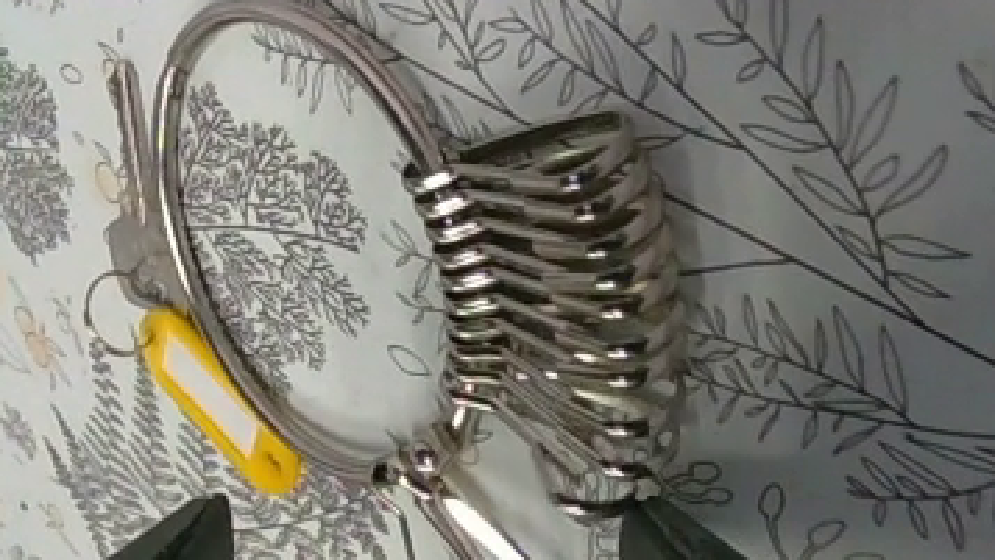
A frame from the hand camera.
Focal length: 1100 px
Suppose the yellow tag located at column 179, row 358 moved straight down the image without any sideways drift. Would it end up in the left half of the frame?
yes
With pixel columns counted from the left edge, is the centre column minus the yellow tag located at column 179, row 358's column negative or positive?
positive
